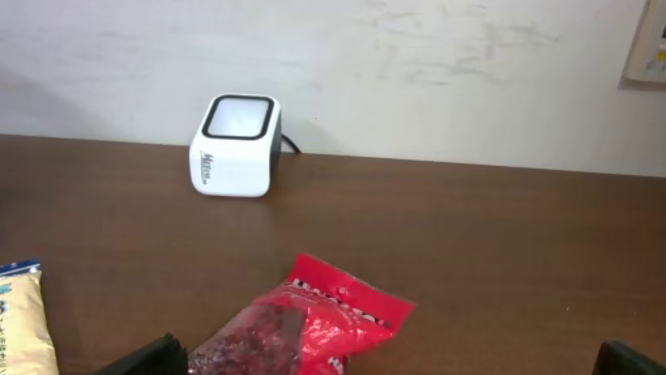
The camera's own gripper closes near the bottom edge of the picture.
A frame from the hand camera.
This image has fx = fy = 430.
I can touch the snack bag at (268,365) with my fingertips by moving 7.2 centimetres left, 12.0 centimetres down and 11.7 centimetres forward.
